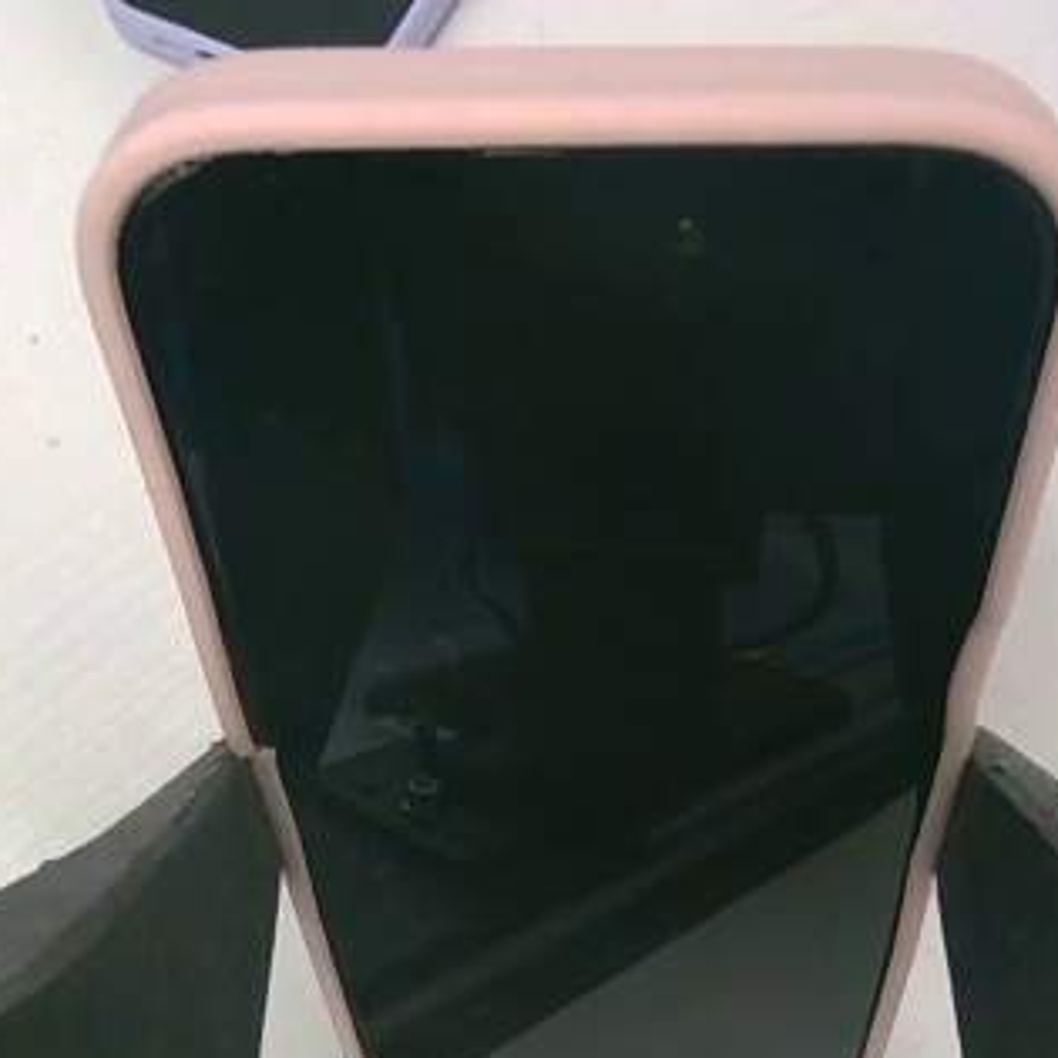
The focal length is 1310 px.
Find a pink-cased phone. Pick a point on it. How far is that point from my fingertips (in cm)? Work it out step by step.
Where the fingertips would meet: at (617, 764), depth ≈ 14.9 cm
Pink-cased phone: at (367, 95), depth ≈ 8.8 cm
Forward = object depth - fingertip depth = 8.8 - 14.9 = -6.1 cm
Right of the fingertips ≈ -1.6 cm
Down from the fingertips ≈ -5.2 cm
Total distance = √(forward² + right² + down²) = √((-6.1)² + (-1.6)² + (-5.2)²) = 8.2 cm
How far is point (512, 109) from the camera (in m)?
0.09
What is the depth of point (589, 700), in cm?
12.7
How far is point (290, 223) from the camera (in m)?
0.09
